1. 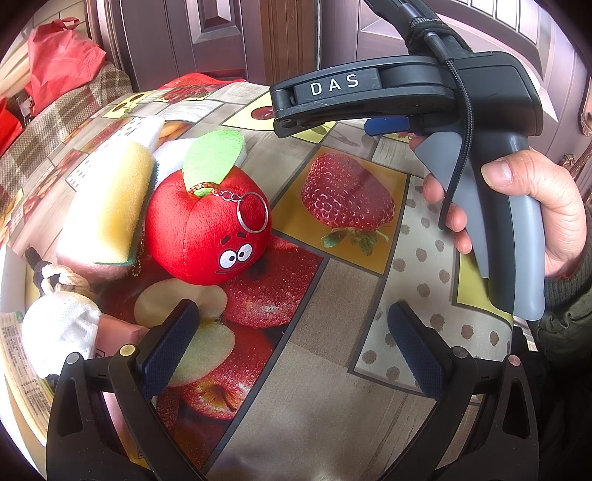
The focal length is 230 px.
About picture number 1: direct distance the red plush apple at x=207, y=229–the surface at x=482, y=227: 13.7 cm.
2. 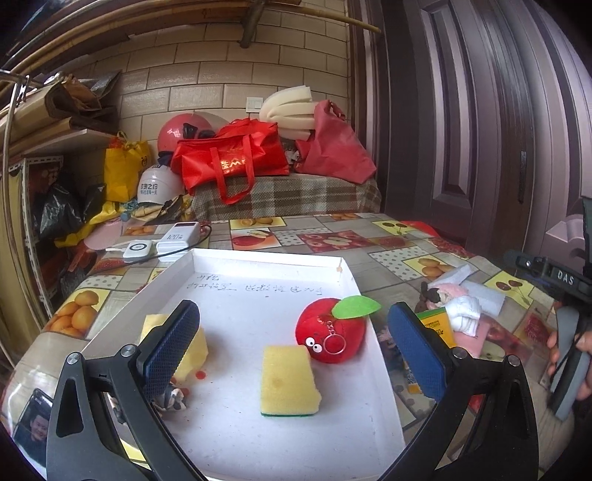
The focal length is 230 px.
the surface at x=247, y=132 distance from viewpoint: 73.6 cm.
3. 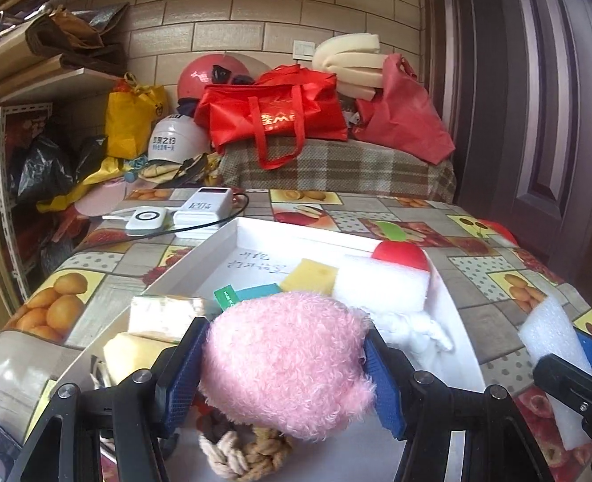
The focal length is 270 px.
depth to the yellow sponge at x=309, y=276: 25.5 cm.
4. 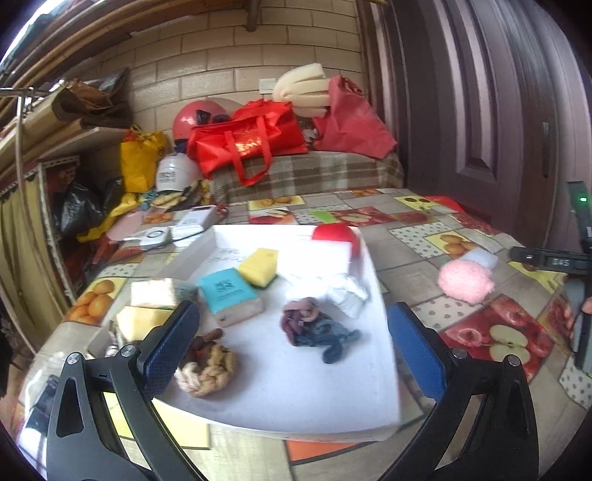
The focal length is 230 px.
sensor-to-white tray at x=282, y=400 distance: 14.2 cm.
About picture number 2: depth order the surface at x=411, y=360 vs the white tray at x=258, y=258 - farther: The white tray at x=258, y=258.
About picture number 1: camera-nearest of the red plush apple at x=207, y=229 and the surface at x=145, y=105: The red plush apple at x=207, y=229.
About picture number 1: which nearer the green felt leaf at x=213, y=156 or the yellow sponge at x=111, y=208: The yellow sponge.
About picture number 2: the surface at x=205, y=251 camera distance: 35.1 cm.
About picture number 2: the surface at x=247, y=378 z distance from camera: 17.5 cm.
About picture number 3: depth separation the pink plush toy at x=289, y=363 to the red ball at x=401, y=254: 17.9 cm.
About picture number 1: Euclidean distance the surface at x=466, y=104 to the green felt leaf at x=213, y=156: 11.4 cm.
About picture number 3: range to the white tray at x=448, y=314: 20.9 cm.
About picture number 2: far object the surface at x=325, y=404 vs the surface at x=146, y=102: The surface at x=146, y=102.
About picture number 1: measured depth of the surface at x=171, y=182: 9.6 cm.
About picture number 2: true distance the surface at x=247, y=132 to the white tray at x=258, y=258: 58.2 cm.
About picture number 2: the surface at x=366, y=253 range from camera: 46.4 cm.
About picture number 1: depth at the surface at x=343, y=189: 16.1 cm.
